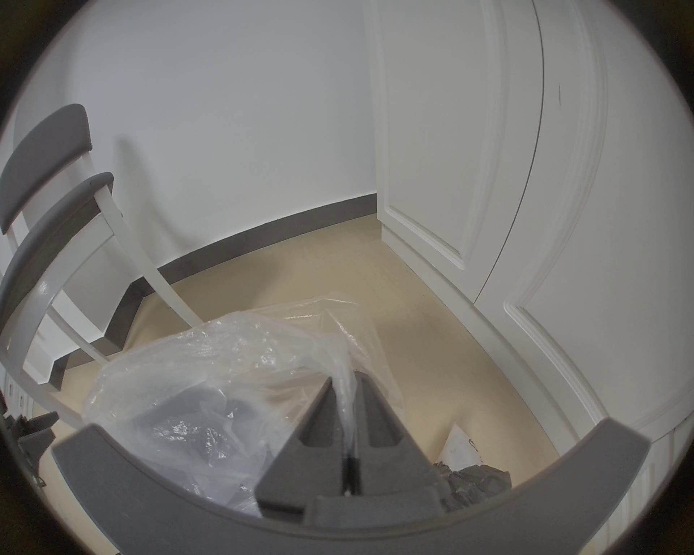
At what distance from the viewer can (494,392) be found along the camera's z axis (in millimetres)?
265

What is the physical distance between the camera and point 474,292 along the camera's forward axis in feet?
1.006

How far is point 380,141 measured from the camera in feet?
1.333

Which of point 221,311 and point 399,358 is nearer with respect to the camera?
point 399,358

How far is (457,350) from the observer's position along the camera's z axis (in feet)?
1.121

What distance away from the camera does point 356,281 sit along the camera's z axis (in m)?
0.523

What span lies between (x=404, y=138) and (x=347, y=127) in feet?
1.082

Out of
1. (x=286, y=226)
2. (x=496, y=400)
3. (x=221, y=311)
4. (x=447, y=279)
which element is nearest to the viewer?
(x=496, y=400)

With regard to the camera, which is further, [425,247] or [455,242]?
[425,247]

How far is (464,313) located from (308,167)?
646mm

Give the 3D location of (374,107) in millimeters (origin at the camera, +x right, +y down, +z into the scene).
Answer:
(70, -418, 358)

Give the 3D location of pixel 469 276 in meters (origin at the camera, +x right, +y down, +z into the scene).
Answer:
(0.227, -0.002, 0.307)

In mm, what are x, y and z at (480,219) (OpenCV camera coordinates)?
(208, -91, 244)

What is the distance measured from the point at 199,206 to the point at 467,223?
2.507 feet

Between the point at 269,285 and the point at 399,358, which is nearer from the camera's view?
the point at 399,358

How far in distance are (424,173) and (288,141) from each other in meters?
0.455

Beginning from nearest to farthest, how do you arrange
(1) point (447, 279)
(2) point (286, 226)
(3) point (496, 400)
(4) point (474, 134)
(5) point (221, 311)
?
1. (4) point (474, 134)
2. (3) point (496, 400)
3. (1) point (447, 279)
4. (5) point (221, 311)
5. (2) point (286, 226)

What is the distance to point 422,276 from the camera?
1.597 ft

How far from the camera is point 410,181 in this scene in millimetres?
371

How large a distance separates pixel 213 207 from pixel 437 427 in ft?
2.781

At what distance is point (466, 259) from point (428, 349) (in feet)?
0.641

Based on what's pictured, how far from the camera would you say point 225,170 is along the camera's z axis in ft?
1.594

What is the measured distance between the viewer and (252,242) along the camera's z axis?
2.232 feet
